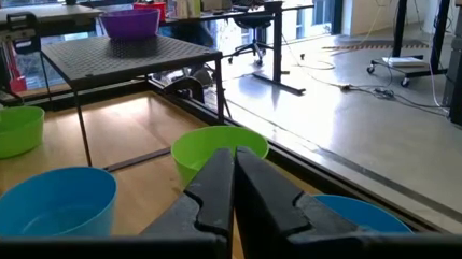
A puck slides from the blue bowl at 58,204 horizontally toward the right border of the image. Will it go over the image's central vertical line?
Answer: yes
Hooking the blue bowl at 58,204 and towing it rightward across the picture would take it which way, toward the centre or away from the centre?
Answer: toward the centre
